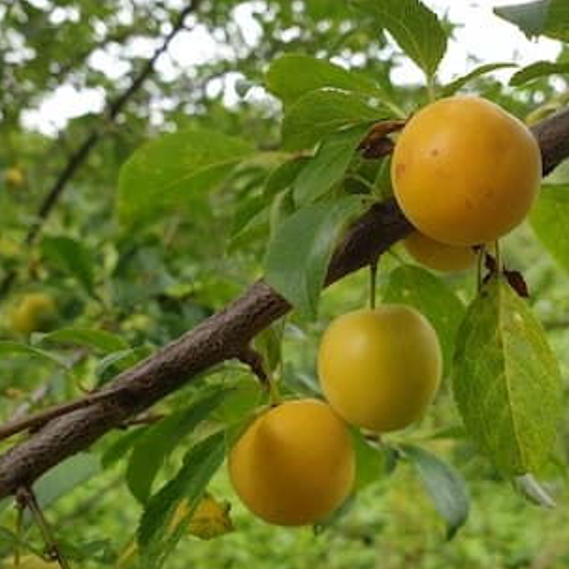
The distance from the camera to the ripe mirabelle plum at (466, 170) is 28 cm.
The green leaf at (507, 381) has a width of 2 cm.
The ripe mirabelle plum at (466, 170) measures 3 cm across.
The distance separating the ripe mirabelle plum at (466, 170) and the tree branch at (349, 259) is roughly 4 cm.
